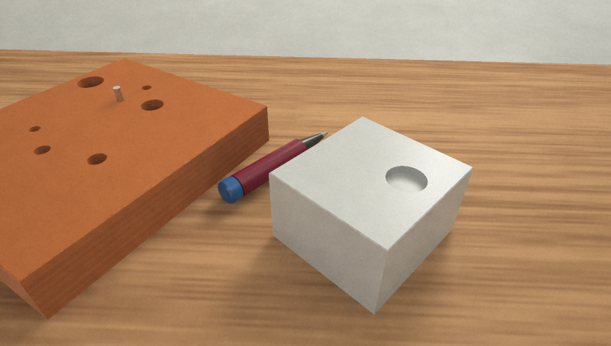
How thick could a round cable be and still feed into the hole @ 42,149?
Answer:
roughly 0.3 inches
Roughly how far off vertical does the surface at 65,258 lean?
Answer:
roughly 0 deg
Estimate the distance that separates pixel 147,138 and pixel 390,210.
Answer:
roughly 5.9 inches
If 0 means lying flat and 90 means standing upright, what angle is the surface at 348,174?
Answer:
roughly 0 deg
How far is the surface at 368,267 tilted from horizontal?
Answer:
roughly 90 deg
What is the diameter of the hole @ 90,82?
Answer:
roughly 0.7 inches
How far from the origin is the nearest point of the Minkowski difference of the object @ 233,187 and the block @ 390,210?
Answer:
roughly 1.2 inches
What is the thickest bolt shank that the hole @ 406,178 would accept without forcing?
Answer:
roughly 0.8 inches
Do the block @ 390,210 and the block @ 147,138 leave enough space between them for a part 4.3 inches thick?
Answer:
no
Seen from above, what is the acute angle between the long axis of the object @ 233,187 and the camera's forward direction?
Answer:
roughly 43 deg
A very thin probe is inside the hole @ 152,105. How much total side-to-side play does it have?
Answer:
roughly 0.6 inches
